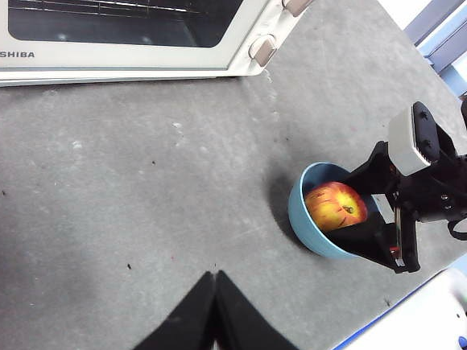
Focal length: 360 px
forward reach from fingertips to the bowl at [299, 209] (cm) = 26.9
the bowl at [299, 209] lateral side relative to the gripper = right
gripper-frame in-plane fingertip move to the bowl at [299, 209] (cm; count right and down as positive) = [9.3, 8.9]
